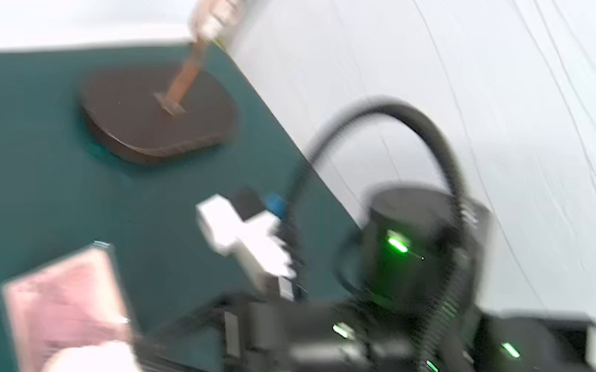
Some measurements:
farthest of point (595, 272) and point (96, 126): point (595, 272)
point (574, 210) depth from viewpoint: 629mm
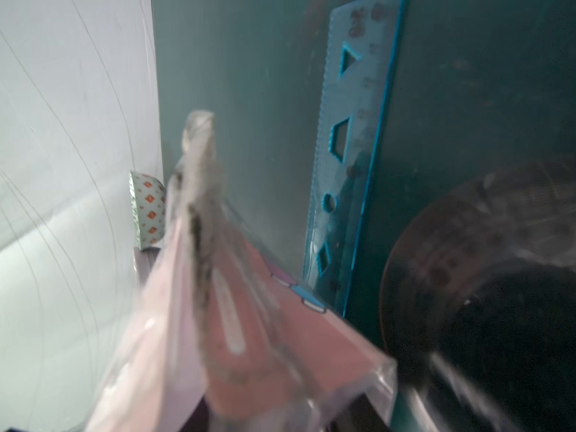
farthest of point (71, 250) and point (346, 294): point (71, 250)
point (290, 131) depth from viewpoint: 128mm
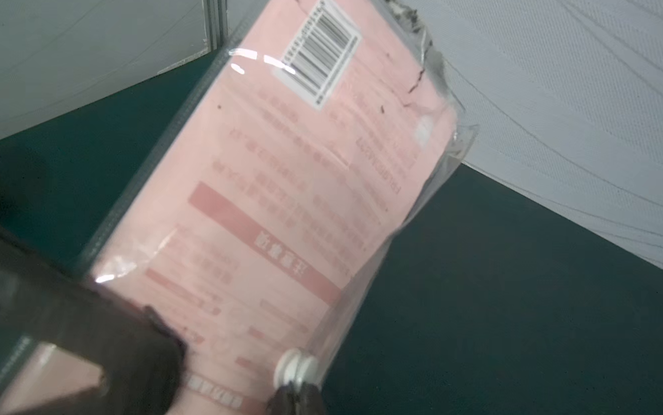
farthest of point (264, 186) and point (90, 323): point (264, 186)
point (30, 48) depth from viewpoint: 381mm
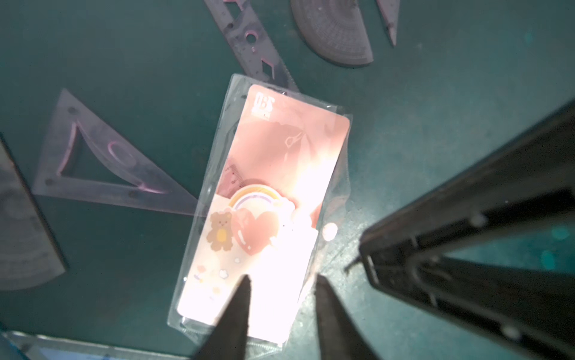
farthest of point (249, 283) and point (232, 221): point (232, 221)
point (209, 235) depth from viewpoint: 137mm
